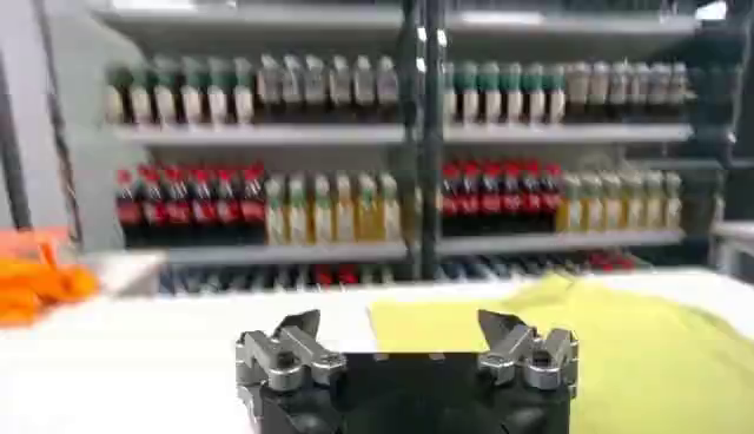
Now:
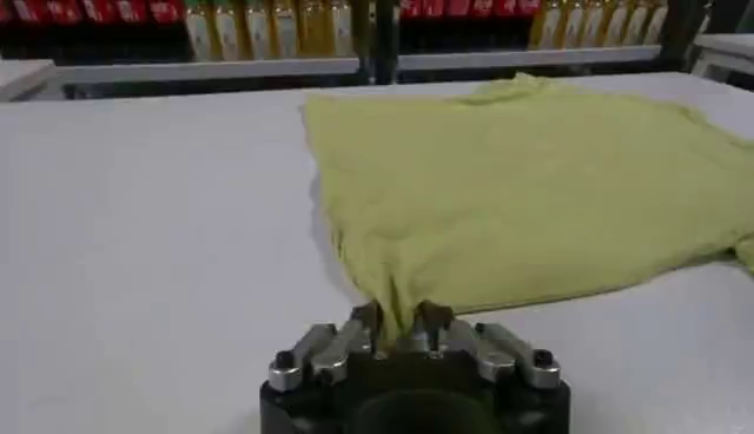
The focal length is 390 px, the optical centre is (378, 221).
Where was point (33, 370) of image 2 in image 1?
out of view
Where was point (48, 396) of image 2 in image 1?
out of view
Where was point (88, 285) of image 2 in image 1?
out of view
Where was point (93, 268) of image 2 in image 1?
out of view
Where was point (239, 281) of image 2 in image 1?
out of view
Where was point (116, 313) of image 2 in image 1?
out of view
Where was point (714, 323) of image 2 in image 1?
out of view
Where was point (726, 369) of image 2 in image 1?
out of view
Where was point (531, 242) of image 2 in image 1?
out of view
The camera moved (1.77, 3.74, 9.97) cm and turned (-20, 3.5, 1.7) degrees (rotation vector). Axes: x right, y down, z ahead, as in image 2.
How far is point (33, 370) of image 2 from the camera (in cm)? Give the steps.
Match in image 1: out of view, so can't triangulate
Estimated depth: about 18.5 cm
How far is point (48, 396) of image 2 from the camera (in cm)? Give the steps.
Match in image 1: out of view, so can't triangulate
Estimated depth: about 17.5 cm
